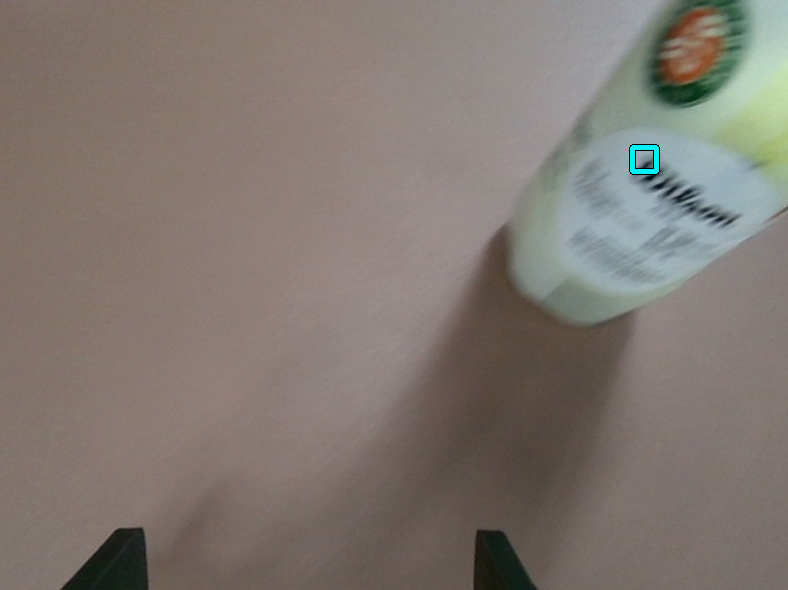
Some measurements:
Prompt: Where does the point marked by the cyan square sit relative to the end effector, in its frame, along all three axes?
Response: right 3.6 inches, up 4.5 inches, back 0.2 inches

